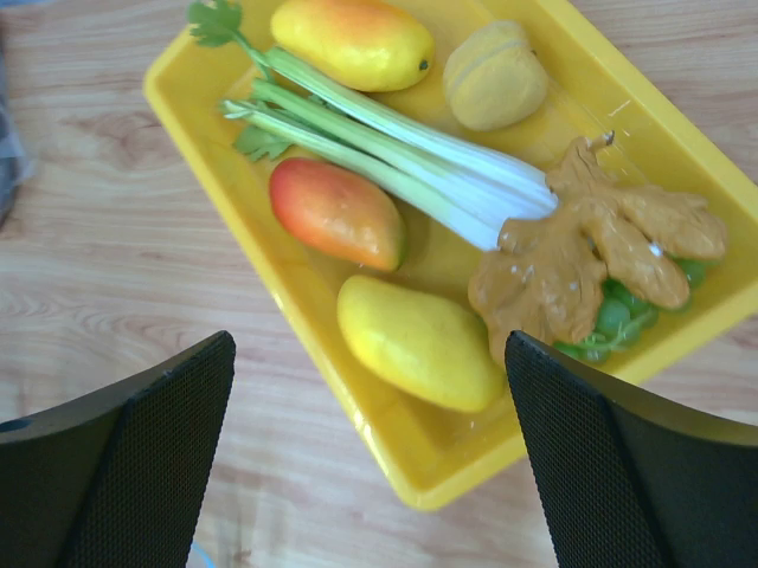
Input: For this frame, decide whether the end effector is aligned with the round yellow plastic toy fruit at pixel (495,79) to within 0.04m.
Output: no
Input: Robot, is the yellow tray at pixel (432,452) under 0.36m from your finger tips?
Output: yes
Input: Compute the distance along the gripper's forward axis from the finger tips to the round yellow plastic toy fruit at pixel (495,79). Report lengths in m. Tell me briefly.
Output: 0.186m along the approach axis.
